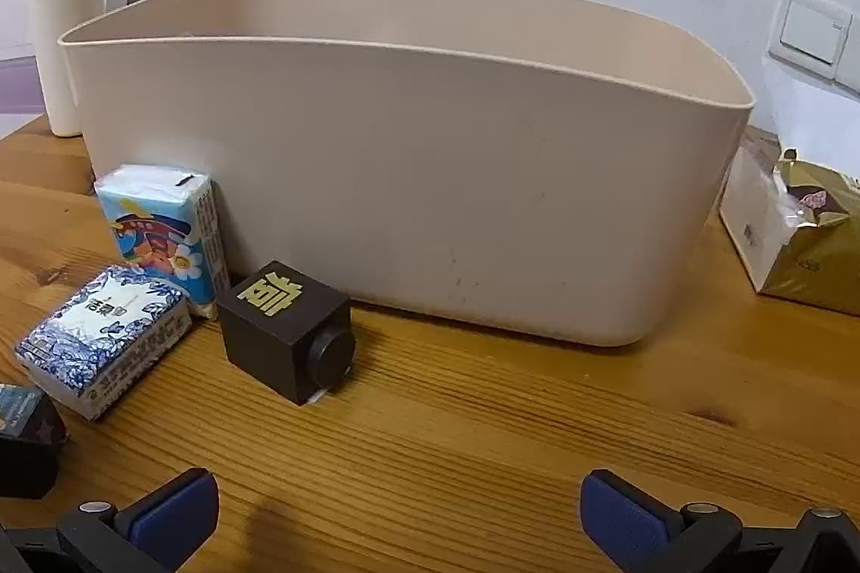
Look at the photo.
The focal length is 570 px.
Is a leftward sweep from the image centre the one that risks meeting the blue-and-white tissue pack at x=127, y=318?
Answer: yes
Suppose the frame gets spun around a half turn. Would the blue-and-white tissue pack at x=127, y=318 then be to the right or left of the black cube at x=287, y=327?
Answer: right
